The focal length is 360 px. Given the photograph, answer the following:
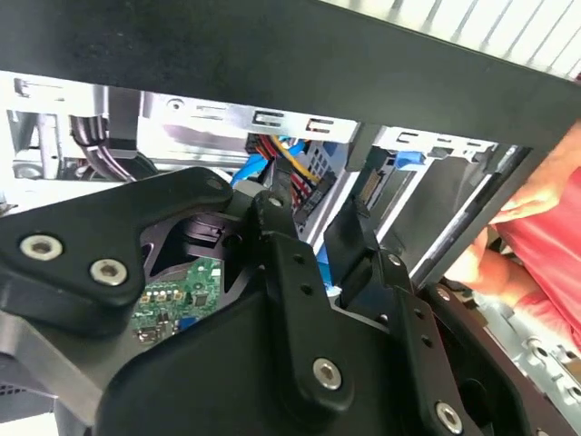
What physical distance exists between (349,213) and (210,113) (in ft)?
0.234

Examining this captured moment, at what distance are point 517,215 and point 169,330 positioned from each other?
47.8 cm

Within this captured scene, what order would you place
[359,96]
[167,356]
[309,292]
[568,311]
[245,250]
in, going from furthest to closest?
[568,311] > [359,96] > [245,250] > [309,292] > [167,356]

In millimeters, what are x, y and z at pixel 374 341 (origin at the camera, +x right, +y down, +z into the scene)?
(21, 31, 89)

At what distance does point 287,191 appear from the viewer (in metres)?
0.135

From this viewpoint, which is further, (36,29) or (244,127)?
(244,127)

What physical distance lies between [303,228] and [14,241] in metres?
0.198

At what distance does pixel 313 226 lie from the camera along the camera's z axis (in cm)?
23.8

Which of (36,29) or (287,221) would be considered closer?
(36,29)

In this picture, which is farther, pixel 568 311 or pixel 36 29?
pixel 568 311

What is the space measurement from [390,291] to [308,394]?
2.12 inches

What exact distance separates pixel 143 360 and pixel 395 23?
0.124 meters

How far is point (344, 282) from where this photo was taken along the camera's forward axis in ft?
0.455

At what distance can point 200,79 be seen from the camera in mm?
110

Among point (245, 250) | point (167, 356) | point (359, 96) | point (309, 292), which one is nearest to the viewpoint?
point (167, 356)

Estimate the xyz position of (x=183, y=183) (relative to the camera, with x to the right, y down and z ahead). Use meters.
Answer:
(-0.031, -0.009, 0.105)

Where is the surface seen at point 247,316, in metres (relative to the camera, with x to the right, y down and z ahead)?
(-0.009, 0.022, 0.078)

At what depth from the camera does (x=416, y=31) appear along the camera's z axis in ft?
0.409

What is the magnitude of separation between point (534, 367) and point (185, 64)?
2507 millimetres

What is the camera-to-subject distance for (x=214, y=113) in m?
0.124

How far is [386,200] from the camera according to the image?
218 mm

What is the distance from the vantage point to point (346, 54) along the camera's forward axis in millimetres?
122

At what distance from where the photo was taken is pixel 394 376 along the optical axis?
81 millimetres
